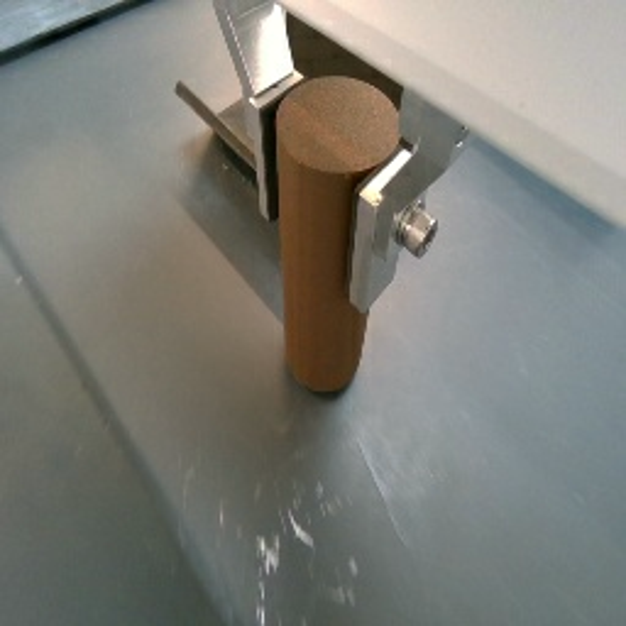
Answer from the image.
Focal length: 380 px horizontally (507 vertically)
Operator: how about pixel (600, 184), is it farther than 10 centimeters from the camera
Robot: no
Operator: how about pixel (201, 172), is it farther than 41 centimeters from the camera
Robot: no
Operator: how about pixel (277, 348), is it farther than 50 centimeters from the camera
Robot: no
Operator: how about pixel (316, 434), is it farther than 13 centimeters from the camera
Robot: yes
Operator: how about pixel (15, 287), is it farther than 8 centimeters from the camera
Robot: yes
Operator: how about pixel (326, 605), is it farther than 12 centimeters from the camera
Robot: yes
